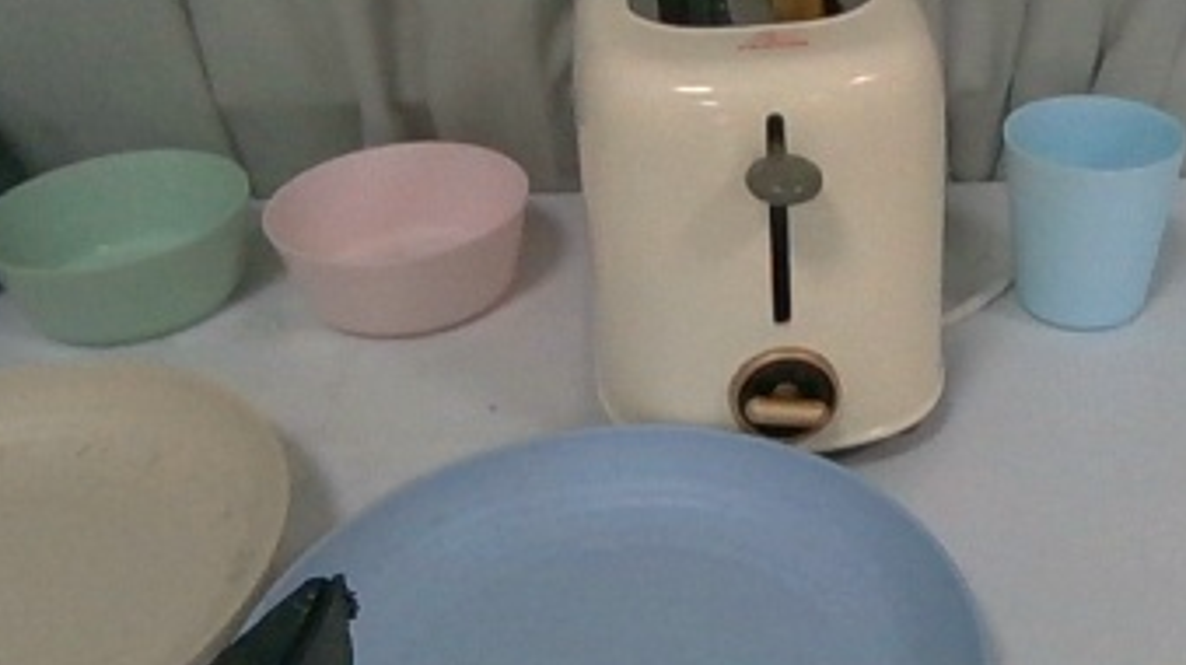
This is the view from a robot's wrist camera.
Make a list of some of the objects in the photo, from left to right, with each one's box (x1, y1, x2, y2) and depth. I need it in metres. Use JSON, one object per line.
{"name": "pink bowl", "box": [262, 140, 528, 336], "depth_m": 0.673}
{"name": "light blue cup", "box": [1004, 94, 1186, 329], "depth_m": 0.569}

